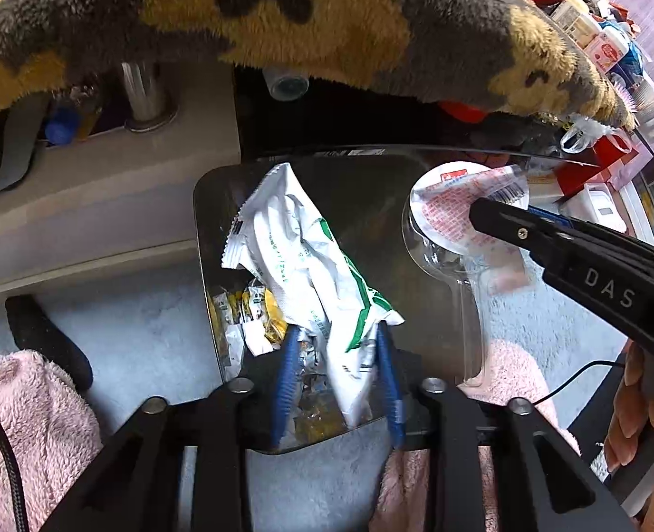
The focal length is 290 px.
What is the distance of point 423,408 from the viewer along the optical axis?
7.0 centimetres

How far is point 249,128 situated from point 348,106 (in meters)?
0.102

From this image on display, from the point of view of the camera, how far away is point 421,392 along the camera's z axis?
0.072 m

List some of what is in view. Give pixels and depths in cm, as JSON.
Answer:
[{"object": "desk", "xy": [100, 198], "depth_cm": 18.9}, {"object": "open bin", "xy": [205, 216], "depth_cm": 18.1}]

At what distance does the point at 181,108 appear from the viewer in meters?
0.205

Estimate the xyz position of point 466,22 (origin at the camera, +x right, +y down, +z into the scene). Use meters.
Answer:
(0.069, -0.123, 0.096)

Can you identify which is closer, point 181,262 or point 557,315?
point 181,262

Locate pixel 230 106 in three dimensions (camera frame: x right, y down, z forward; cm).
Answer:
(-8.6, -13.7, 21.9)

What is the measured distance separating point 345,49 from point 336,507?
1.705 feet

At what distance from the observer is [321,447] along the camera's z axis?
363 millimetres

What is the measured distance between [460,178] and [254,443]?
155 millimetres

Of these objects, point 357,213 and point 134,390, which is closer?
point 357,213

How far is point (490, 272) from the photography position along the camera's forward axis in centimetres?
13.9

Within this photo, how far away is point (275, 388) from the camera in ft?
0.259

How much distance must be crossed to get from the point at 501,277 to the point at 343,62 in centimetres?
13.8

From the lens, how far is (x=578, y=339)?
1.843 feet

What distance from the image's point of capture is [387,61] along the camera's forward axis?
0.125 meters

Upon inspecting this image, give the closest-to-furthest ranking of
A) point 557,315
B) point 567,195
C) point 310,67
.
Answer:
point 310,67 < point 557,315 < point 567,195
